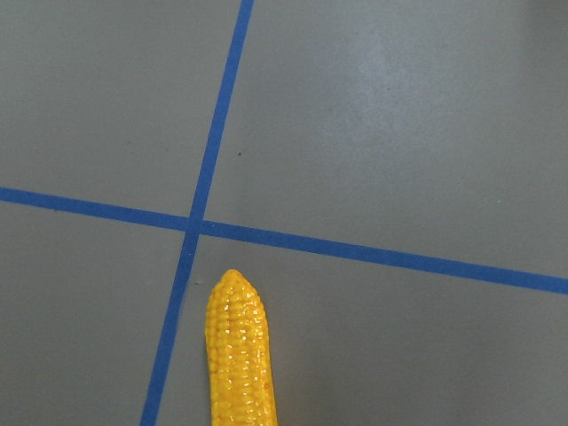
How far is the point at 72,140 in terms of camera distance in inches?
12.05

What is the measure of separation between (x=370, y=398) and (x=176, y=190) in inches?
7.43

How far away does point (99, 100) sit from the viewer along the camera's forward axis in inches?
12.31

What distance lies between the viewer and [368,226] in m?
0.28

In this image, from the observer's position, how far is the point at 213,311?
237 millimetres

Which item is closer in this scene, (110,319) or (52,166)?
(110,319)

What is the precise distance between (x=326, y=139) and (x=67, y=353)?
0.23 m

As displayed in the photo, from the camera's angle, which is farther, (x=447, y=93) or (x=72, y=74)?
(x=72, y=74)

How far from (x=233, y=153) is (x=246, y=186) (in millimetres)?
27

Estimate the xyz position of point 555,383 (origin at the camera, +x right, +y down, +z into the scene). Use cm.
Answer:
(16.6, 10.5, 24.9)

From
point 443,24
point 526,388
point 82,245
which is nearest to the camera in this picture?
point 526,388

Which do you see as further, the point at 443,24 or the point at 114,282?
the point at 443,24

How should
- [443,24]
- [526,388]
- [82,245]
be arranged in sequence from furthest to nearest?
[443,24] → [82,245] → [526,388]

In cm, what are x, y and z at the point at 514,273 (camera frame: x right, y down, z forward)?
(14.9, 4.0, 26.5)

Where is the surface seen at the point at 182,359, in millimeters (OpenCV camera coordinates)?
(-66, 96, 265)

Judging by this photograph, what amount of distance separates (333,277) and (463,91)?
164mm

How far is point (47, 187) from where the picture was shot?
0.30 metres

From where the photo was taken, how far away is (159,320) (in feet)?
0.89

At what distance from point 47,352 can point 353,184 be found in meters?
0.23

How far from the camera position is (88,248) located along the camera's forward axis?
286 millimetres

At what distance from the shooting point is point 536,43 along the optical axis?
0.30 meters

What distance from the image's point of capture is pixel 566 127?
285mm

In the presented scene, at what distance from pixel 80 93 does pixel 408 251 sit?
27.1 centimetres
